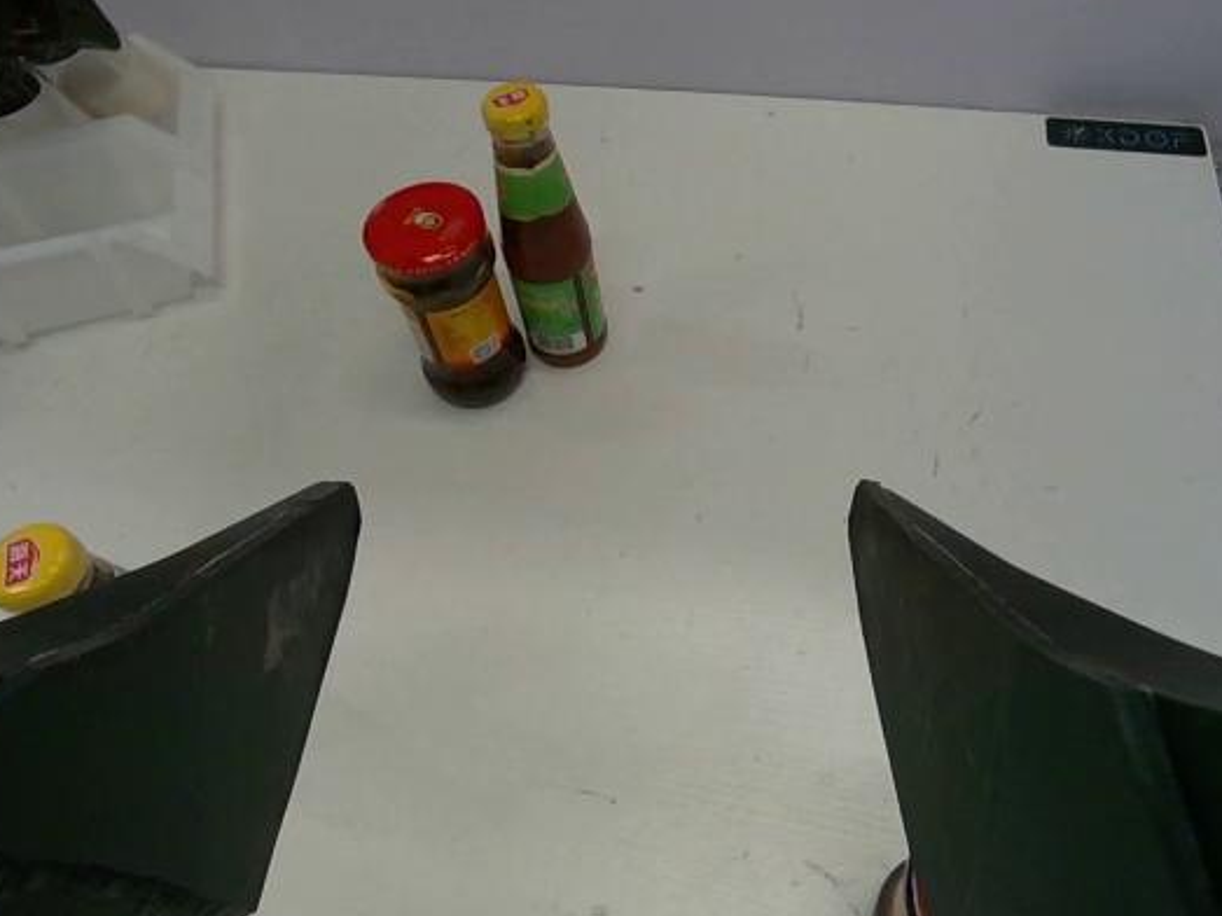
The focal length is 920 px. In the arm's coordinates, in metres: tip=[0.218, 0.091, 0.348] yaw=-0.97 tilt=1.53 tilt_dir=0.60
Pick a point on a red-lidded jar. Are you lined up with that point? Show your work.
Red-lidded jar: pixel (428, 239)
Where the gripper would land, going straight down: (702, 883)
Error right in the image ≈ -0.126 m
Error up in the image ≈ 0.281 m
Image right, in the arm's axes = (cos(yaw), sin(yaw)) = (cos(-0.97), sin(-0.97)) = (0.565, -0.825)
Image up, in the arm's axes = (-sin(yaw), cos(yaw)) = (0.825, 0.565)
Move = error right · image right + error up · image up = -0.126 · (0.565, -0.825) + 0.281 · (0.825, 0.565) = (0.161, 0.263) m
Target = tip + move = (0.218, 0.091) + (0.161, 0.263) = (0.379, 0.354) m
Length of the move = √(0.161² + 0.263²) = 0.308 m
Lined up (within 0.02 m)? 0.308 ≥ 0.02, so no
